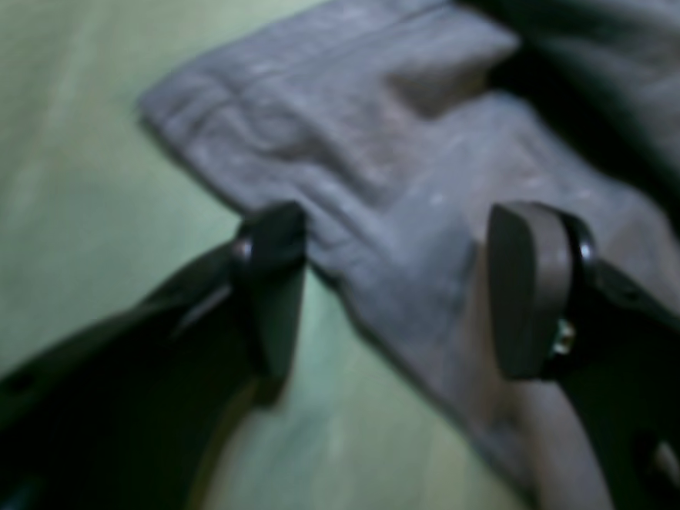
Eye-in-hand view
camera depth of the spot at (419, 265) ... 11 centimeters
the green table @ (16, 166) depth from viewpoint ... 12 centimeters
